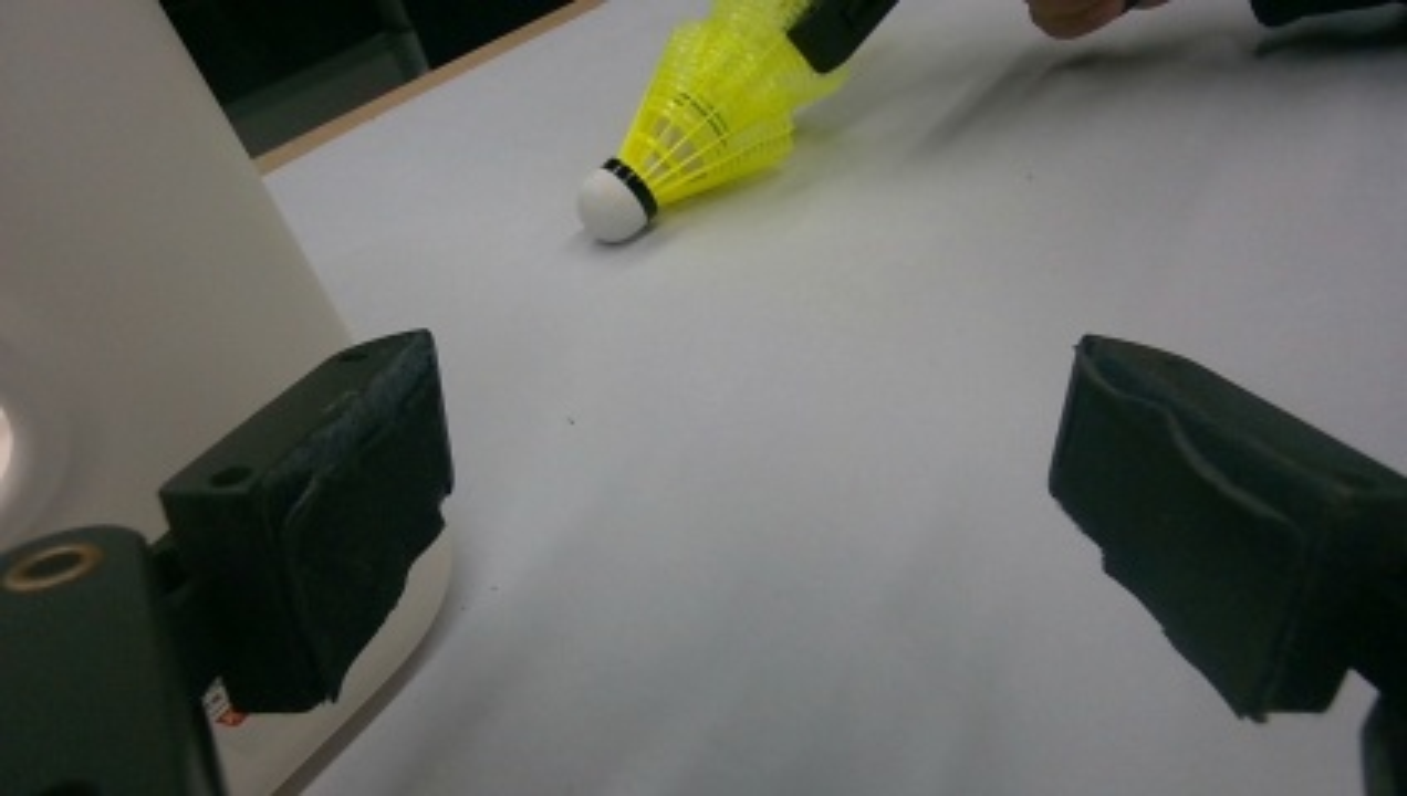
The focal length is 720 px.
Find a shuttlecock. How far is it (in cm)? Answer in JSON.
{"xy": [735, 77], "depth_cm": 27.6}
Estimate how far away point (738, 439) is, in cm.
19.2
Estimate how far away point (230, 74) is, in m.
1.491
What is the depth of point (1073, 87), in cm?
31.8
